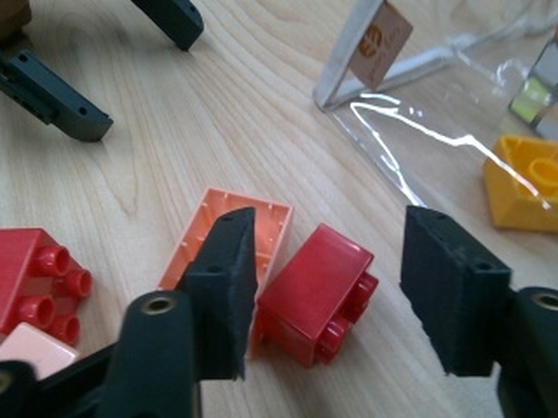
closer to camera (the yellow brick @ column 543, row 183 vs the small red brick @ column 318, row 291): the small red brick
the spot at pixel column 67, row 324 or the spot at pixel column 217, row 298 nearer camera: the spot at pixel column 217, row 298
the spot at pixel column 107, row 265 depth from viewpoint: 0.15m
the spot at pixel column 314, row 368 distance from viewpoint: 0.12m
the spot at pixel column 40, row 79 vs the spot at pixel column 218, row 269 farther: the spot at pixel column 40, row 79
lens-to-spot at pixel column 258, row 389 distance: 0.12m
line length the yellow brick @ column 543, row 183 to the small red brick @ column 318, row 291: 0.10m
